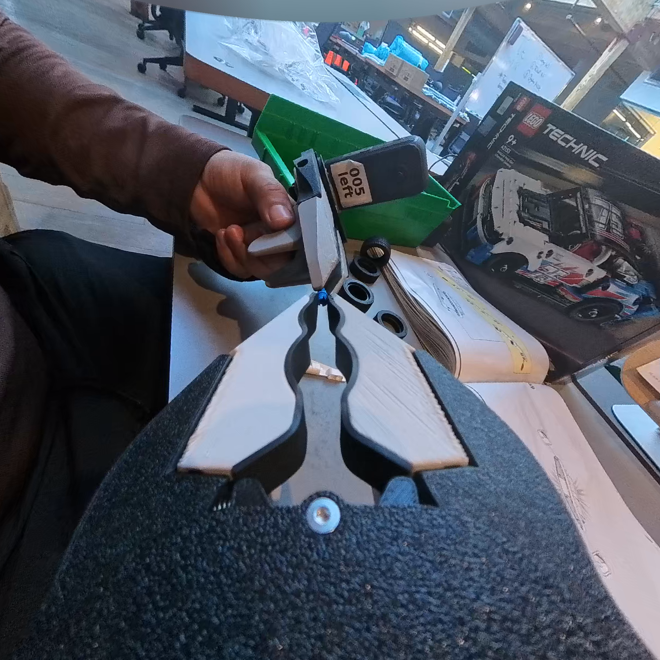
[request] I'd like the distance from the camera to pixel (240, 511). Tell me briefly.
[reply] About 5.2 cm from the camera.
[request] I'd like the distance from the camera to pixel (220, 67). Tell me briefly.
[reply] About 50.4 cm from the camera.
[request] I'd like the distance from the camera to pixel (349, 40). Tell me briefly.
[reply] About 392.4 cm from the camera.
